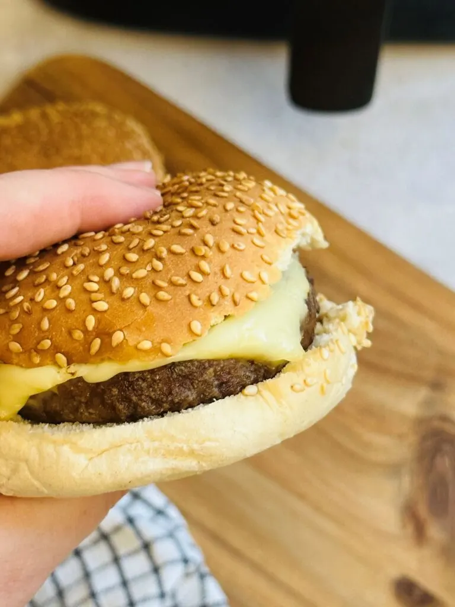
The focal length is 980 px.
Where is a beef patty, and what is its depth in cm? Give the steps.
Pixel: (156, 387)
Edge pixels: (22, 416), (308, 346)
Size in the image = √((308 − 22)² + (416 − 346)²) = 294 px
True size ≈ 8.5 cm
Depth = focal length × true size / size in the image = 980 × 8.5 / 294 = 28.3 cm
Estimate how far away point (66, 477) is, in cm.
27.8
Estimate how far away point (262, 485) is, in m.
0.384
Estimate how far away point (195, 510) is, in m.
0.380
